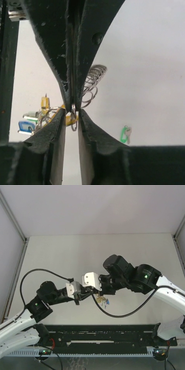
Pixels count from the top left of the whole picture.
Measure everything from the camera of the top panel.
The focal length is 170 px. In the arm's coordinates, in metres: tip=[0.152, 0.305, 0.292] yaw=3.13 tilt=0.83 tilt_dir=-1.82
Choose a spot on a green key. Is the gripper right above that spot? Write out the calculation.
Green key: pixel (125, 133)
Spot straight below the gripper: (70, 111)
Error right in the image ≈ 0.246 m
Error up in the image ≈ -0.140 m
Image right, in the arm's axes = (cos(yaw), sin(yaw)) = (cos(3.13), sin(3.13)) = (-1.000, 0.012)
Image up, in the arm's axes = (-sin(yaw), cos(yaw)) = (-0.012, -1.000)
Move = error right × image right + error up × image up = 0.246 × (-1.000, 0.012) + (-0.140) × (-0.012, -1.000) = (-0.244, 0.143) m
Goal = tip + move = (0.152, 0.305) + (-0.244, 0.143) = (-0.092, 0.448) m
Distance to move = √((-0.244)² + 0.143²) = 0.283 m
Lined up (within 0.02 m)? 0.283 ≥ 0.02, so no
